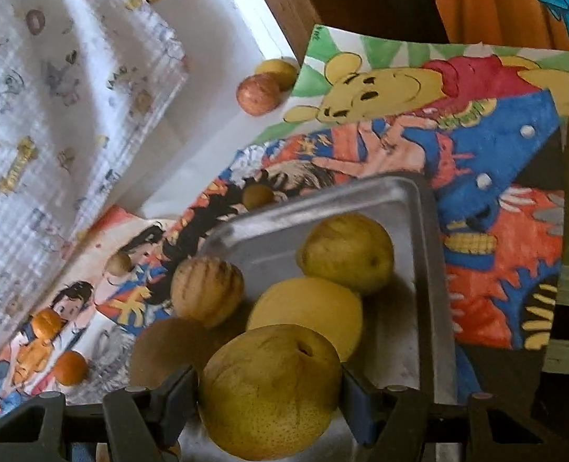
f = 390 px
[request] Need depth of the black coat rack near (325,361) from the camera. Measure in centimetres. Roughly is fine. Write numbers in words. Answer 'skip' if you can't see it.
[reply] skip
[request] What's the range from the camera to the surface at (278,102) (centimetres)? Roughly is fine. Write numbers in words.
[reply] fifty-seven centimetres
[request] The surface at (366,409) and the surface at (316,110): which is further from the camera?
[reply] the surface at (316,110)
